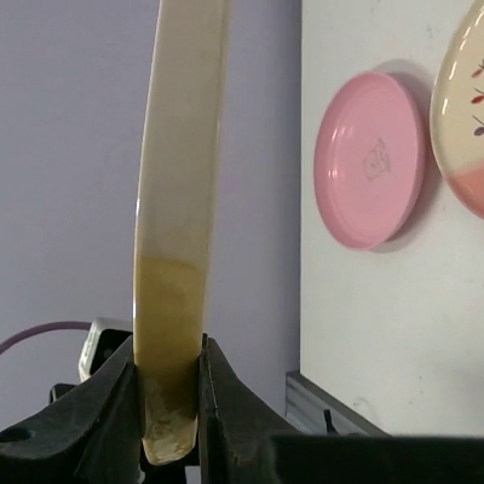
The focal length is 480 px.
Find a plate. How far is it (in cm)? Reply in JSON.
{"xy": [368, 156], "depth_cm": 55.8}
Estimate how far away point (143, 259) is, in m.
0.10
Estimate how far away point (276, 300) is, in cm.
79.9
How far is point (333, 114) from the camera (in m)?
0.60
